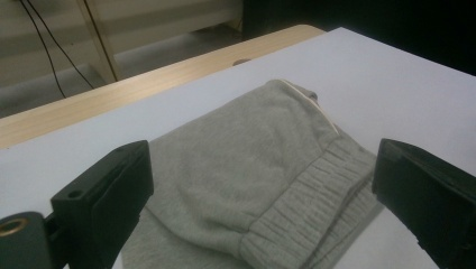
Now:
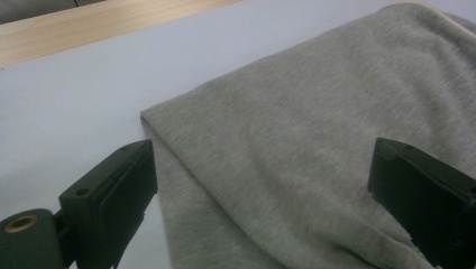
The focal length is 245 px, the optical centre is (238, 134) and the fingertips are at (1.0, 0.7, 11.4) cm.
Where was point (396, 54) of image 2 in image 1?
[268, 111]
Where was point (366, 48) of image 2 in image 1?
[251, 109]
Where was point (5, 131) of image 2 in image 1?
[8, 190]
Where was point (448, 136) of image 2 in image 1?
[290, 155]
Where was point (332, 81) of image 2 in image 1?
[230, 131]
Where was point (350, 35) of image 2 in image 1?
[243, 101]
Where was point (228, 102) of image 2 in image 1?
[163, 152]
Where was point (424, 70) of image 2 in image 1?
[281, 118]
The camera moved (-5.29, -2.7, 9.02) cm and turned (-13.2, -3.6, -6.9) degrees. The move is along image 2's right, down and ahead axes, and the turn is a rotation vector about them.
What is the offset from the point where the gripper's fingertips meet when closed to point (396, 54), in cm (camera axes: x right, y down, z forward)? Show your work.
Same point in image 1: (268, 111)
Lens distortion: small
Without the rotation = (268, 111) rotated by (13.2, 3.6, 6.9) degrees = (292, 56)
Parallax in x = 292 − 396 = -104 px
Pixels from centre = 292 − 238 = 54 px
Depth = (focal length × move right − pixels from centre × move ahead) ÷ parallax = (245 × (-5.29) − 54 × 9.02) ÷ (-104) = (-1296.05 − 487.08) ÷ (-104) = -1783.13 ÷ (-104) = 17.1 cm
Right of the camera ≈ 11.2 cm
Down from the camera ≈ -5.7 cm
From the fingertips = (right, down, depth) − fingertips = (11.2, -5.7, 17.1) − (1.0, 0.7, 11.4) = (10.2, -6.4, 5.7) cm
Is that point where the fingertips would close? no
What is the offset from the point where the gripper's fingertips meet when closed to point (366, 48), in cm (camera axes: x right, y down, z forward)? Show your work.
Same point in image 1: (251, 109)
Lens distortion: small
Without the rotation = (251, 109) rotated by (13.2, 3.6, 6.9) degrees = (274, 52)
Parallax in x = 274 − 366 = -92 px
Pixels from centre = 274 − 238 = 36 px
Depth = (focal length × move right − pixels from centre × move ahead) ÷ parallax = (245 × (-5.29) − 36 × 9.02) ÷ (-92) = (-1296.05 − 324.72) ÷ (-92) = -1620.77 ÷ (-92) = 17.6 cm
Right of the camera ≈ 9.3 cm
Down from the camera ≈ -6.3 cm
From the fingertips = (right, down, depth) − fingertips = (9.3, -6.3, 17.6) − (1.0, 0.7, 11.4) = (8.3, -7.0, 6.2) cm
Is that point where the fingertips would close? no
